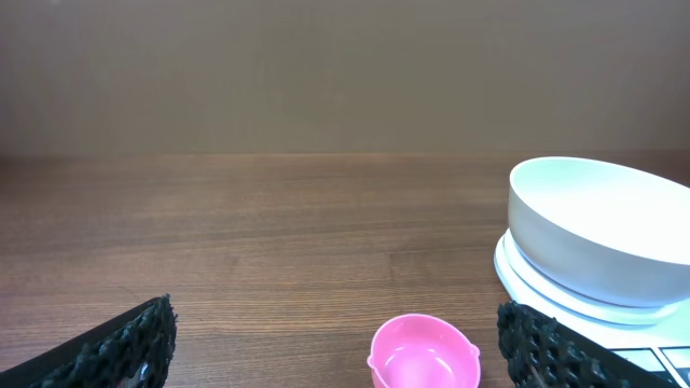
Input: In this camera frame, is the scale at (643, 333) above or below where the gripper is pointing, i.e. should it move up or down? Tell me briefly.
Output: Camera frame says down.
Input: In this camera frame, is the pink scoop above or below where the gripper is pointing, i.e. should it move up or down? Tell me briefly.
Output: Camera frame says down.
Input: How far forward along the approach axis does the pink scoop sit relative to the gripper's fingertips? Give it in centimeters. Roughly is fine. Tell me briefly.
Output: 12 centimeters or so.
